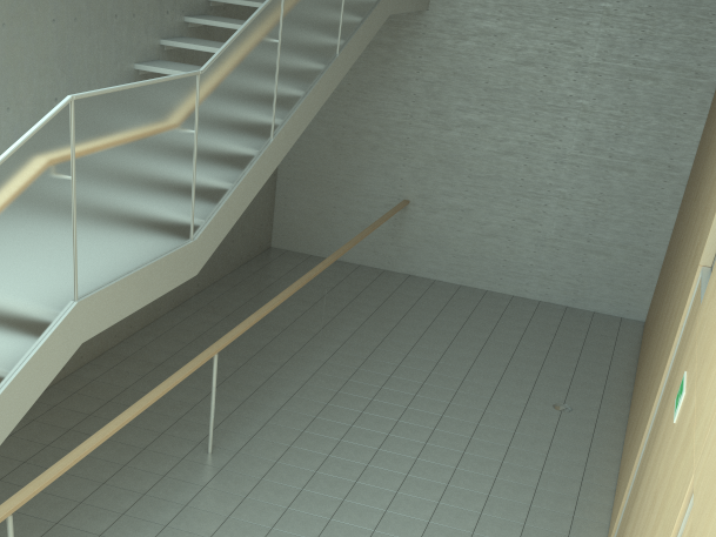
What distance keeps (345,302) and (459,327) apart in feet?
4.31

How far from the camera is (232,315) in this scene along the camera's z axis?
10.8 meters

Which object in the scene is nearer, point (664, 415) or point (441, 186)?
point (664, 415)

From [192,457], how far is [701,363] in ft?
14.0

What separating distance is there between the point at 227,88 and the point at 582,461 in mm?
4002

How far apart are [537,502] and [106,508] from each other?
3.23m

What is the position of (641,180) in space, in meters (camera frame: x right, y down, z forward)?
(3.10, -0.87, 12.05)

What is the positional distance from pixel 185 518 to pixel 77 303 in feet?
6.07

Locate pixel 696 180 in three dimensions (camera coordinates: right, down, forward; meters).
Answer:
(3.02, -0.71, 9.86)

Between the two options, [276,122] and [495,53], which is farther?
[495,53]

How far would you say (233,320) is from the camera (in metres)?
10.6

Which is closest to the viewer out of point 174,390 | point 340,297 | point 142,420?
point 142,420

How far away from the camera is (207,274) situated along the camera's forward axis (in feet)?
37.7

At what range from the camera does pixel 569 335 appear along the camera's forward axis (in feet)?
37.8

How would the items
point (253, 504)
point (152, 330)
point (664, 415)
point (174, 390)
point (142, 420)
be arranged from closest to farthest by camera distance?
point (664, 415)
point (253, 504)
point (142, 420)
point (174, 390)
point (152, 330)

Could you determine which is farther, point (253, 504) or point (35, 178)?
point (253, 504)

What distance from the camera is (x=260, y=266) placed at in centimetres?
1259

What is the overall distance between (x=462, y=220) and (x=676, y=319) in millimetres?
5987

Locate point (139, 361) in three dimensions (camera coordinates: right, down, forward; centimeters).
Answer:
(-199, 80, 923)

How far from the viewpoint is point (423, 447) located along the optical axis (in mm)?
8236

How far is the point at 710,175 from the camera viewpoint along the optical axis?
7.86 m

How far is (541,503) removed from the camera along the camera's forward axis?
7530 millimetres

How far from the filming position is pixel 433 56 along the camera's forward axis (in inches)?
489
